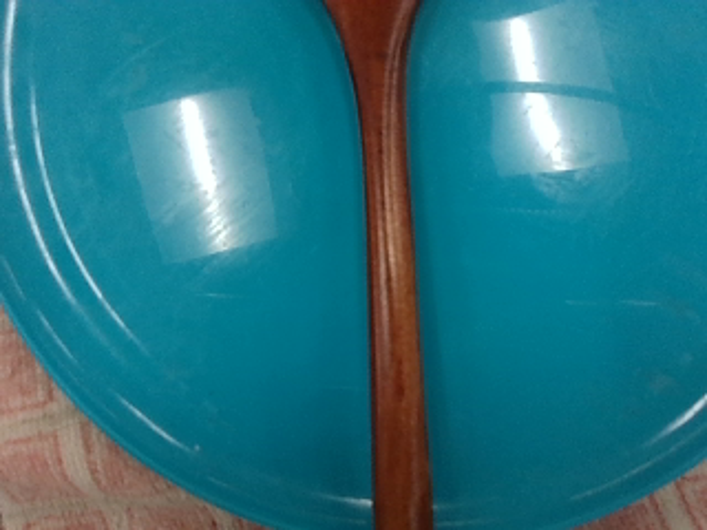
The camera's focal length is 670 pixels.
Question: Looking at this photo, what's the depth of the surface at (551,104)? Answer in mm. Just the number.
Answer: 130

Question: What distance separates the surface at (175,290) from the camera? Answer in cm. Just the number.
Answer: 13.2

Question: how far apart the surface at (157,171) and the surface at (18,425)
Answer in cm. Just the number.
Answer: 5.8

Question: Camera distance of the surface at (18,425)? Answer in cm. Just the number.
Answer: 13.5

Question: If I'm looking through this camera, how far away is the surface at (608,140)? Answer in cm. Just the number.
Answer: 12.9

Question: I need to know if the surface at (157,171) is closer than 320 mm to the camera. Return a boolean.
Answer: True

